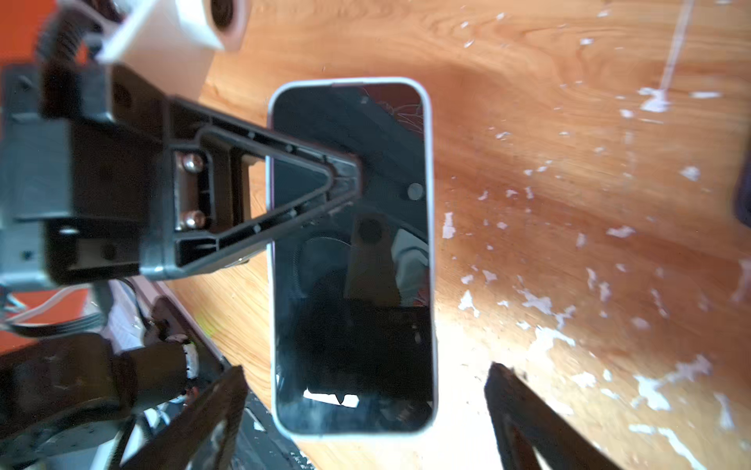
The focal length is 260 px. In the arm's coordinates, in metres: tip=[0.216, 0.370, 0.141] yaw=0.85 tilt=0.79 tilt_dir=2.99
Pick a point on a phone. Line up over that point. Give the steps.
Phone: at (353, 326)
Going straight down, the gripper lands at: (391, 359)
Gap right in the picture ≈ -0.014 m
Gap up in the picture ≈ 0.013 m
Picture right, in the arm's axes = (cos(yaw), sin(yaw)) = (cos(0.85), sin(0.85)) = (0.660, 0.751)
Picture up, in the arm's axes = (-sin(yaw), cos(yaw)) = (-0.751, 0.660)
Move = gap right * picture right + gap up * picture up = -0.014 * (0.660, 0.751) + 0.013 * (-0.751, 0.660) = (-0.019, -0.002) m
Target = tip + move = (0.216, 0.370) + (-0.019, -0.002) = (0.197, 0.368) m
Length of the move = sqrt((-0.019)^2 + (-0.002)^2) = 0.019 m
Lined up to begin with (within 0.02 m)? 0.019 < 0.02, so yes
